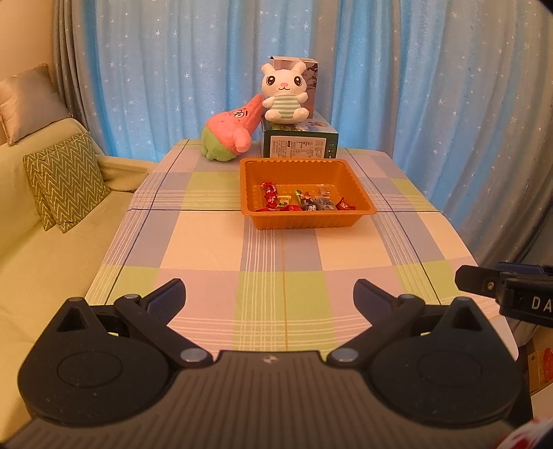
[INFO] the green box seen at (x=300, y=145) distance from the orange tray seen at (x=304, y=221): 25 cm
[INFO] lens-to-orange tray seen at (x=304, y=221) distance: 50 cm
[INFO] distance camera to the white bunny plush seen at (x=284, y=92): 62 cm
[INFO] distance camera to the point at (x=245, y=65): 89 cm
